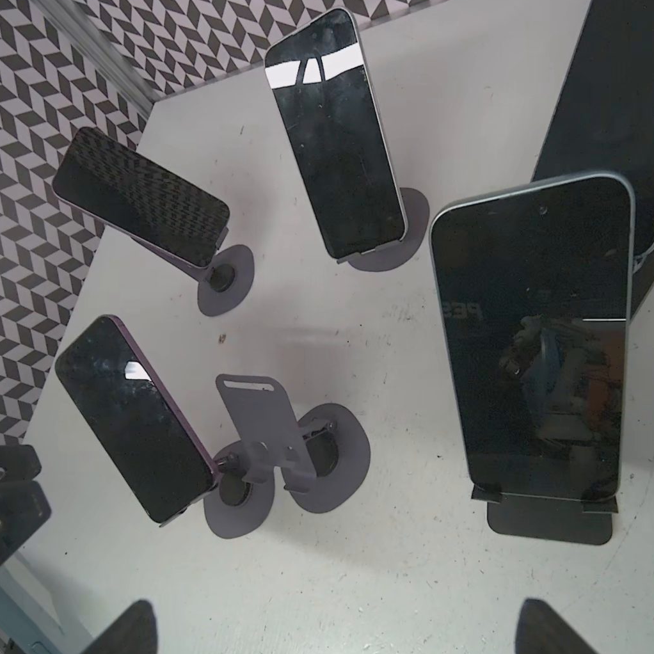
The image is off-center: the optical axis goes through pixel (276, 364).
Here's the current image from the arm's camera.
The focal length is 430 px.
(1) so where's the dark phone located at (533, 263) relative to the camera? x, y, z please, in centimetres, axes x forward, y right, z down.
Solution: (16.6, 8.6, -4.2)
